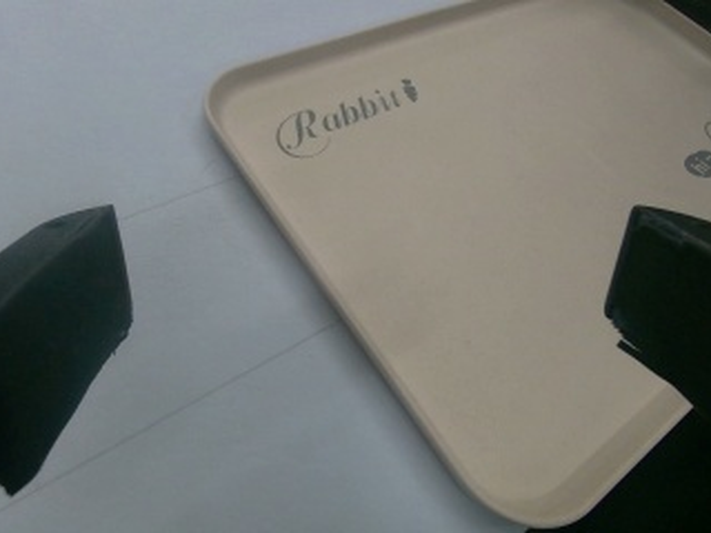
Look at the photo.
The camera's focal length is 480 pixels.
distance from the surface at 314,161 to the surface at 292,252 is roughly 5.9 cm
Taking depth into account, the surface at 498,103 and the surface at 96,65 are 23.9 cm apart.
Looking at the surface at 498,103 and the surface at 234,172, the one further back is the surface at 498,103.
Measured point to point, the surface at 234,172 and the surface at 47,332 are 18.7 cm apart.
The camera's distance to the surface at 96,65 comes out to 26.2 cm.
